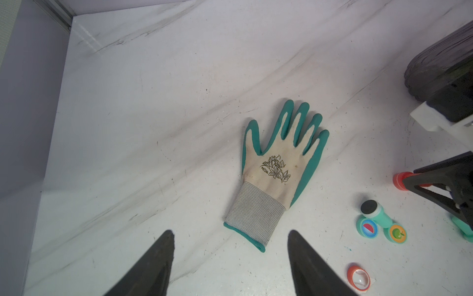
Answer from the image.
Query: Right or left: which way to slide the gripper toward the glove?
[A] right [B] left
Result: A
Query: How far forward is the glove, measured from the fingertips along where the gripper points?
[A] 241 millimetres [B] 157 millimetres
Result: B
